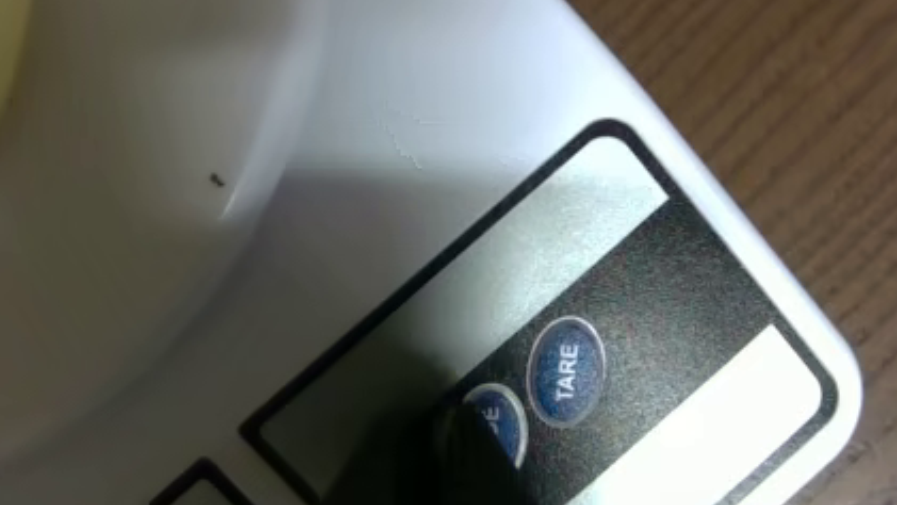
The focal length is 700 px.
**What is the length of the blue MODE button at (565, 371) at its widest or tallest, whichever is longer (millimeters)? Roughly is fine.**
Around 15 mm.

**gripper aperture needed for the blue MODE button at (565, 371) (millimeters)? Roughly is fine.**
Around 11 mm.

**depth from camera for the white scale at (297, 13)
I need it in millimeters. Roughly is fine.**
Around 84 mm.

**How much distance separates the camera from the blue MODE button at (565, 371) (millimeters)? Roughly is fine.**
Around 96 mm.

